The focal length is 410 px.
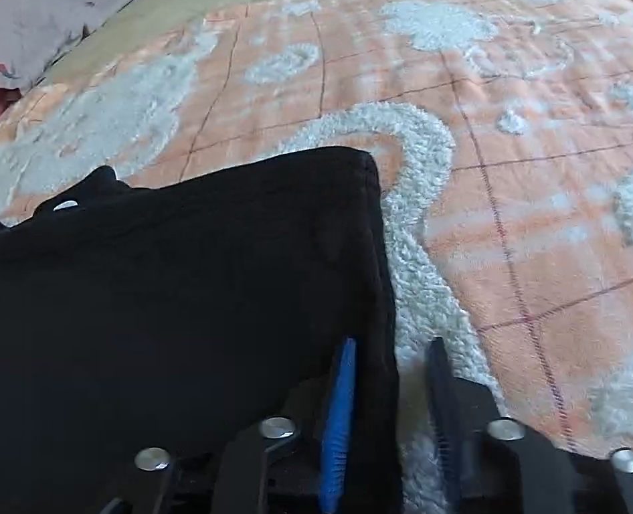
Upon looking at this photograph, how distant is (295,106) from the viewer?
24.1 centimetres

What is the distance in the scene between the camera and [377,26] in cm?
30.8

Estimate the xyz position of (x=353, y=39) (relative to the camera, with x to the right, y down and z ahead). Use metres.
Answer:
(0.024, -0.173, 0.296)

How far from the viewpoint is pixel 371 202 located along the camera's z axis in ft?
0.48

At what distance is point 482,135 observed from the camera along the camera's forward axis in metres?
0.18

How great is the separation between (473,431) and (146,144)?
0.27 metres

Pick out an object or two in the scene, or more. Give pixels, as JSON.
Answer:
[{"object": "lilac garment", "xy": [41, 11]}]

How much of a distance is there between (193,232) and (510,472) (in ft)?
0.45

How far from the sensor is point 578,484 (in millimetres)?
56

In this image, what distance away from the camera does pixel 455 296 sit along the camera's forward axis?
0.13 meters

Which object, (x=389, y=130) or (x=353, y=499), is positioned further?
(x=389, y=130)

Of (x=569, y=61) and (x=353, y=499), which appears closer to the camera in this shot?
(x=353, y=499)

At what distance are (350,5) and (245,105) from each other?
0.21 metres

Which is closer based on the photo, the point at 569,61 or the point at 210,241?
the point at 210,241

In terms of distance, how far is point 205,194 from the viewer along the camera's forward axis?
0.17 metres

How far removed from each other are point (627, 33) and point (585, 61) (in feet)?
0.32

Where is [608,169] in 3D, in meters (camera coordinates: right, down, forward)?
(0.130, -0.040, 0.148)

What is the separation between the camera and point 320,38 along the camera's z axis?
0.32 metres
